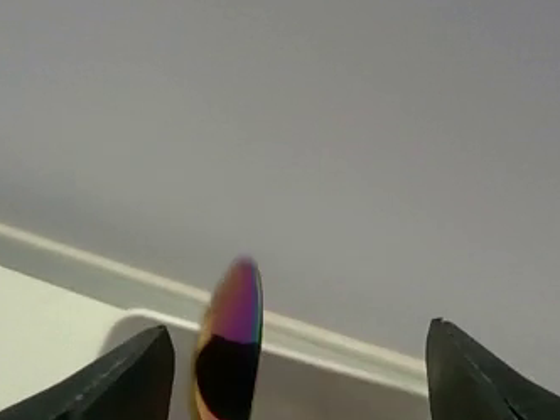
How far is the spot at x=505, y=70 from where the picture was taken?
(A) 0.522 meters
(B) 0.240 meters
B
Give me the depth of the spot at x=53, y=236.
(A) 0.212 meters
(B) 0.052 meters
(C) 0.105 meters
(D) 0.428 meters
D
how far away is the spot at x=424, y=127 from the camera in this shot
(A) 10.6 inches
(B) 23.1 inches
A
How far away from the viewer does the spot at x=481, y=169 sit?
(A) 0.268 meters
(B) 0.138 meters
A
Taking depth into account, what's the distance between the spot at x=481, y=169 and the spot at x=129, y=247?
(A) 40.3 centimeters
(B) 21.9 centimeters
B
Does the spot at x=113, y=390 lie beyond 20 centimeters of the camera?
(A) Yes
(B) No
B
